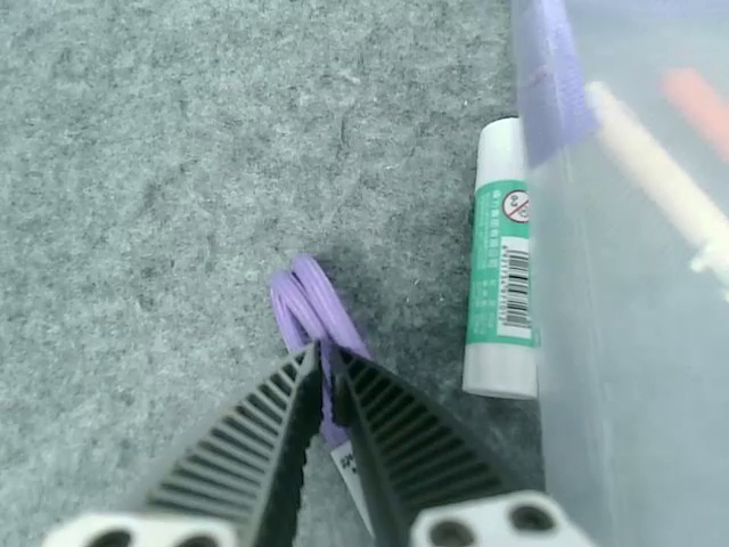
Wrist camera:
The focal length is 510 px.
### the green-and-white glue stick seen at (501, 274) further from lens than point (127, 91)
No.

